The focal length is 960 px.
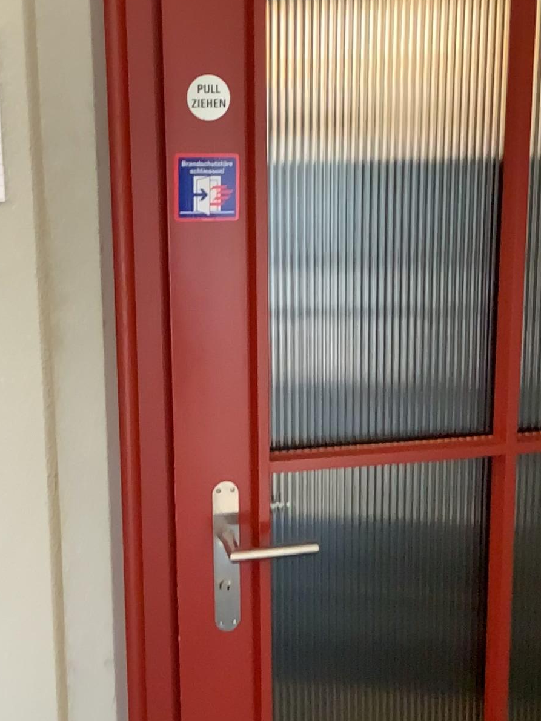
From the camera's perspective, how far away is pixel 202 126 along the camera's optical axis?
132cm

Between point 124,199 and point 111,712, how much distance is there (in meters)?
0.73

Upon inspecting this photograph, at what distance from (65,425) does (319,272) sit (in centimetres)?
314

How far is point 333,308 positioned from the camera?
4237 mm

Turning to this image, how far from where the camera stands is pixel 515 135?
1.44 meters

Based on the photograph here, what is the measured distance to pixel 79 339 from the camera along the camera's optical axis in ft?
4.06

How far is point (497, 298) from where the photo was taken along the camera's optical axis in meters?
1.49

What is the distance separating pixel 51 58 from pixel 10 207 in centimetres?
20

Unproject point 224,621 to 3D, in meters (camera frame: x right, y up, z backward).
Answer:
(-0.07, -0.40, -1.47)

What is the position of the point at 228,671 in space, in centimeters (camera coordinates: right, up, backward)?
(-6, -48, -149)

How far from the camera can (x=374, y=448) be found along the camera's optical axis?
4.95 feet

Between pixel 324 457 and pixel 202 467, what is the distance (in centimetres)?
20

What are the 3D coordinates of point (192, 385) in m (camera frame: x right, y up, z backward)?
(-0.11, -0.04, -1.39)

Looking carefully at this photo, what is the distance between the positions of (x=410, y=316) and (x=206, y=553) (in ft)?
9.50

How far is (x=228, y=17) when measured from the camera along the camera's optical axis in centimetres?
128

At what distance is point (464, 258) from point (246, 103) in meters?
3.15

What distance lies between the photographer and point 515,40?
1389mm

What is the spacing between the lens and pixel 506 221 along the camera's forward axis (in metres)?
1.48
